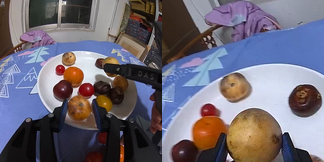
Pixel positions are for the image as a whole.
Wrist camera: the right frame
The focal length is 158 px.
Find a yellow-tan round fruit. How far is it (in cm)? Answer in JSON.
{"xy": [253, 137], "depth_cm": 10.2}
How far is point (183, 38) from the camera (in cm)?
108.6
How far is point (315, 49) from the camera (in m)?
0.286
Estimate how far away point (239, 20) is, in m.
0.857
